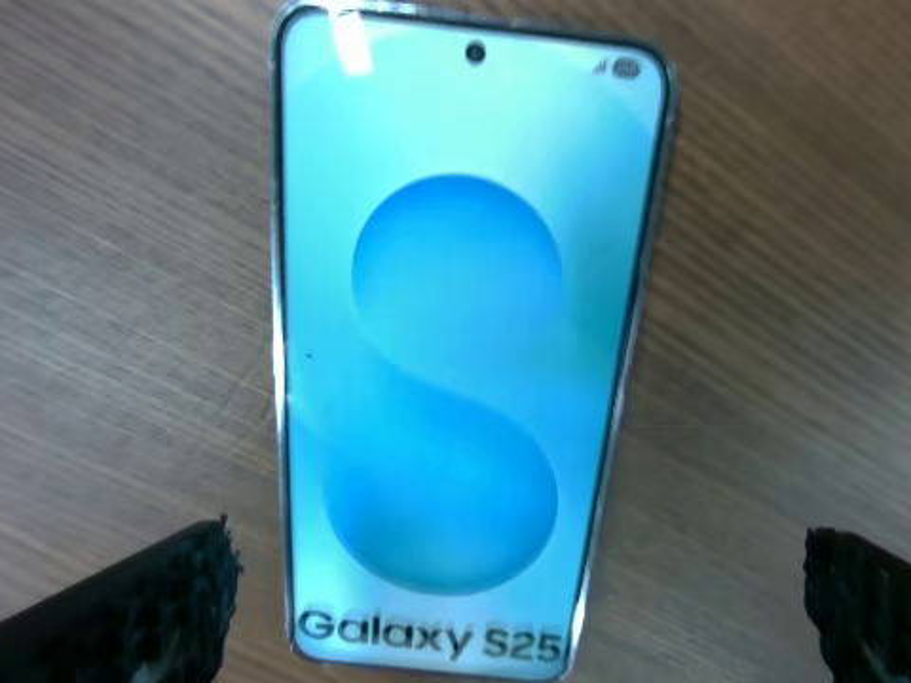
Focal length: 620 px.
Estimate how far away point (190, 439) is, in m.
0.138
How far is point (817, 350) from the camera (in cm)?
13.4
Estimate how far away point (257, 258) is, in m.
0.125
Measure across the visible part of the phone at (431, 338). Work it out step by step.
Actual span ~ 7.3 cm
Endpoints: (275, 325), (626, 356)
Span in the image = sqrt((626 - 275)**2 + (356 - 325)**2) = 352 px
